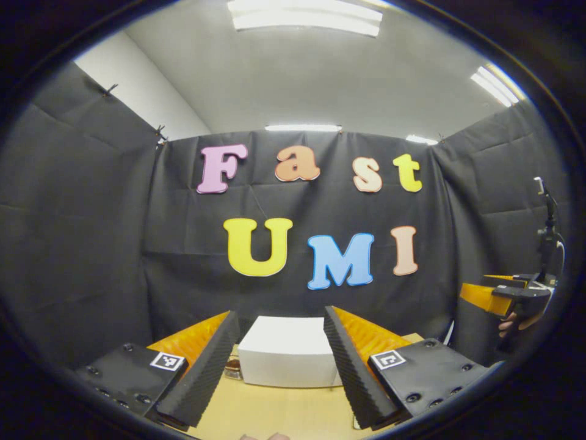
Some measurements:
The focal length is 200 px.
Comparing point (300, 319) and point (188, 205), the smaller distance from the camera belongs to point (300, 319).
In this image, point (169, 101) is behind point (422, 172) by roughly 49.5 centimeters.
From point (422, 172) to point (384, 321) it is 122.2 centimeters.
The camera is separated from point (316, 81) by 186.9 centimeters.
